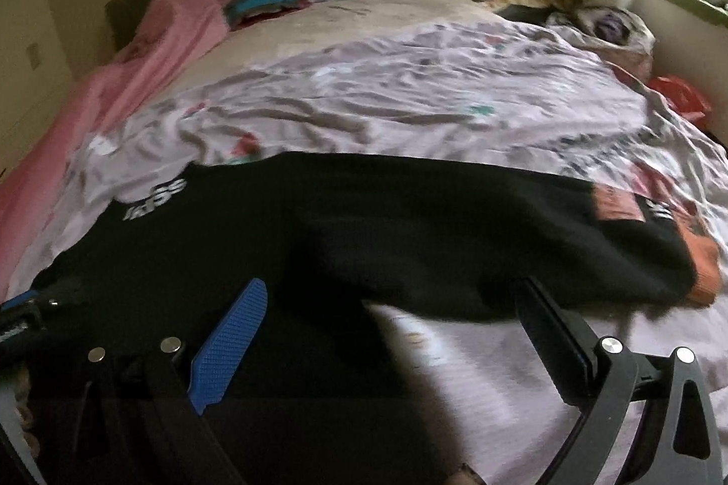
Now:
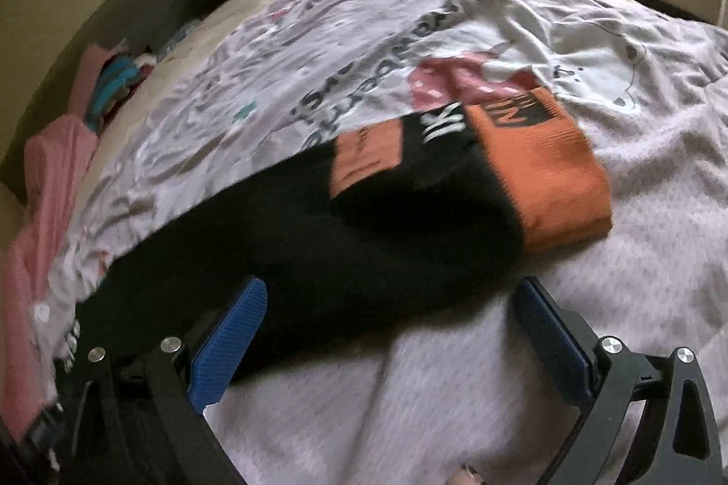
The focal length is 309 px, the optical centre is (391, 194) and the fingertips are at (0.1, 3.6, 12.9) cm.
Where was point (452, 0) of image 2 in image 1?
[659, 127]
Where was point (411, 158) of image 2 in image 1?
[648, 221]
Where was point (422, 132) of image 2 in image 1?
[649, 209]
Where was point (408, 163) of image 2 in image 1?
[648, 223]
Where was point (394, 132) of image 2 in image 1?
[632, 201]
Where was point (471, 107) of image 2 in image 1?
[671, 210]
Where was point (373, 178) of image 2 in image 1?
[631, 222]
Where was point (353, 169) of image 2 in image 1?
[614, 210]
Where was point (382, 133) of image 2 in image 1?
[625, 198]
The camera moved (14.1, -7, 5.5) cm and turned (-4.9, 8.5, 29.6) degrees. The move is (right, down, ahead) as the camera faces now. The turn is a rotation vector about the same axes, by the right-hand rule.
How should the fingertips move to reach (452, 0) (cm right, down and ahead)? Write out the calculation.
Same point in image 1: (659, 127)
Lens distortion: too large to triangulate
Depth: about 21.9 cm
Right of the camera: about 5.2 cm
Down from the camera: about -16.4 cm
Offset = (right, down, depth) - fingertips = (5.2, -16.4, 21.9) - (0.1, 3.6, 12.9) = (5.1, -20.0, 9.0) cm
Between the fingers? no
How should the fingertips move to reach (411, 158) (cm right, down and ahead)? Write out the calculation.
Same point in image 1: (648, 221)
Lens distortion: too large to triangulate
Depth: about 13.9 cm
Right of the camera = (x - centre x) * depth / focal length = (411 - 391) * 13.9 / 309 = 0.9 cm
Down from the camera = (y - centre y) * depth / focal length = (158 - 194) * 13.9 / 309 = -1.6 cm
Offset = (right, down, depth) - fingertips = (0.9, -1.6, 13.9) - (0.1, 3.6, 12.9) = (0.8, -5.2, 1.0) cm
Between the fingers? no
